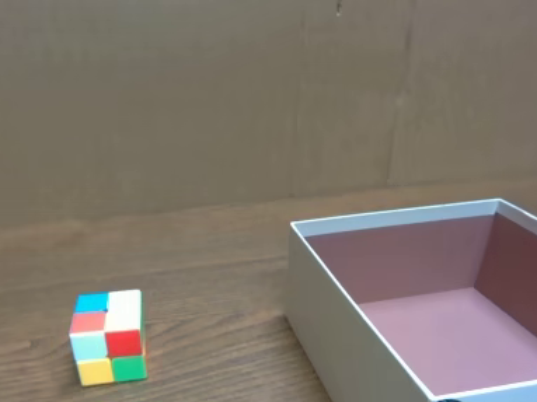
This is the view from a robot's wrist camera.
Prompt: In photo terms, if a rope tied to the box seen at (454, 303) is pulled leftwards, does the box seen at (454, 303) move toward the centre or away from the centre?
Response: toward the centre

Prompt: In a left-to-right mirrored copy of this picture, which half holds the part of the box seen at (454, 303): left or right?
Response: left

